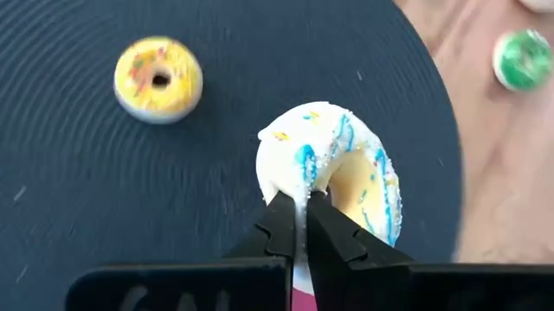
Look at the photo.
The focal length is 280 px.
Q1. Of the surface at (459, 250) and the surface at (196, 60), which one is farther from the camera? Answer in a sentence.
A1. The surface at (459, 250) is further away.

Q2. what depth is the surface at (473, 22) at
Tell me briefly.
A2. 24.0 cm from the camera.

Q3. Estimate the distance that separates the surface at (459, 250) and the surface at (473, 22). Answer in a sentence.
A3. The distance is about 19.5 cm.

